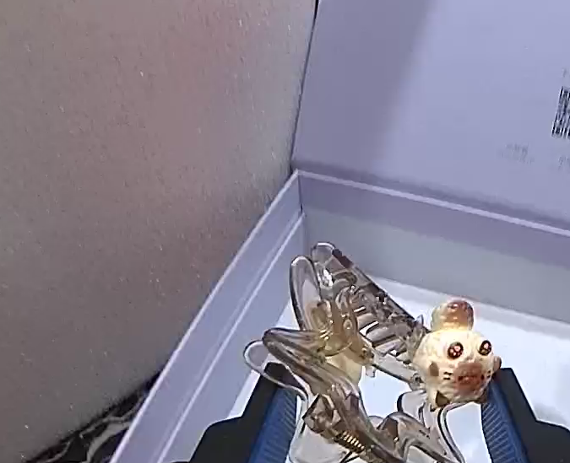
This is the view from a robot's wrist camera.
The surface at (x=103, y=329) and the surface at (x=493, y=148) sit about 0.17 m from each other.
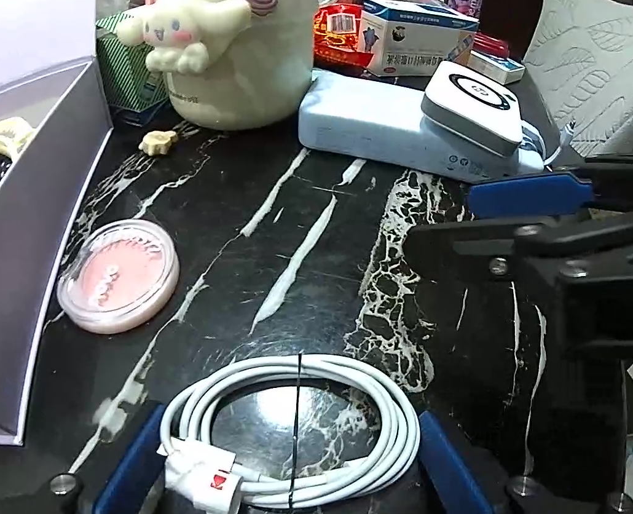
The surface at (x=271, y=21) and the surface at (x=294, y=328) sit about 0.16 m from each other.
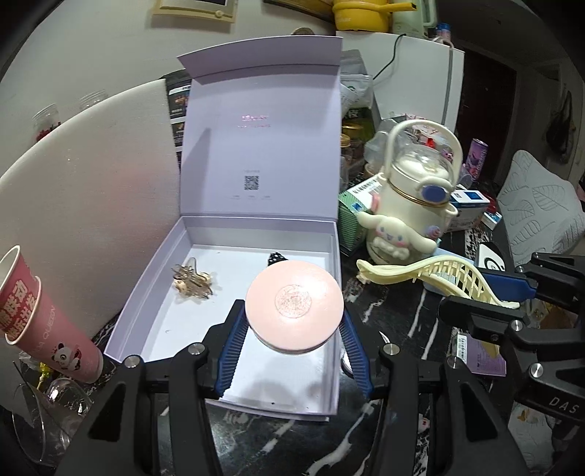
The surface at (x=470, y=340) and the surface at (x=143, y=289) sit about 0.40 m from each other.
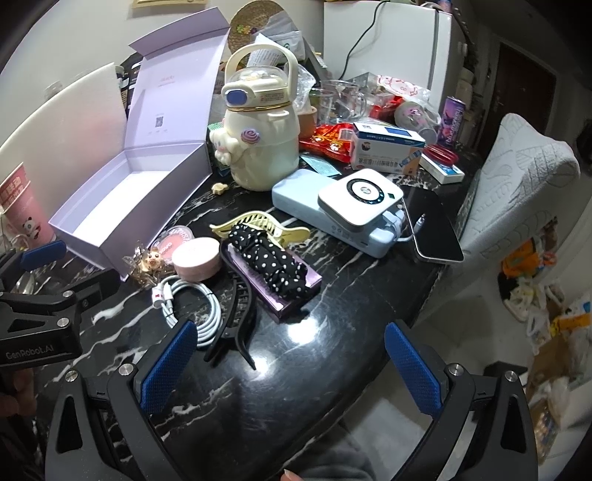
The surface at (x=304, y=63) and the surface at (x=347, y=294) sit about 0.51 m from each other.
